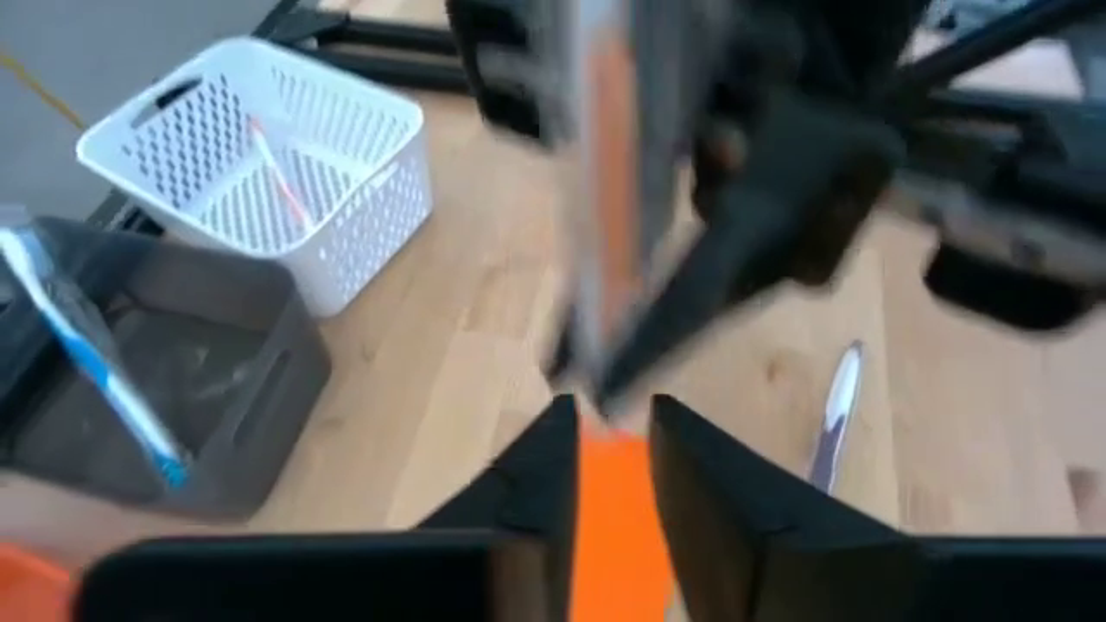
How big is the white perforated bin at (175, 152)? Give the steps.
Actual span ≈ 20.5 cm
Edge pixels: (150, 88), (411, 234)
Span in pixels = √((411 − 150)² + (234 − 88)²) = 299 px
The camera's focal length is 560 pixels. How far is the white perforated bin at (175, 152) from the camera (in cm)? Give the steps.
Depth = focal length × actual span / span in pixels = 560 × 20.5 / 299 = 38.4 cm
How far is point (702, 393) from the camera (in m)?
0.350
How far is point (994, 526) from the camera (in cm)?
30.3
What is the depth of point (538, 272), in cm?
40.2
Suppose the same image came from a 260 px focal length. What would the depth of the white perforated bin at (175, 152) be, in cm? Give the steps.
Depth = focal length × actual span / span in pixels = 260 × 20.5 / 299 = 17.8 cm
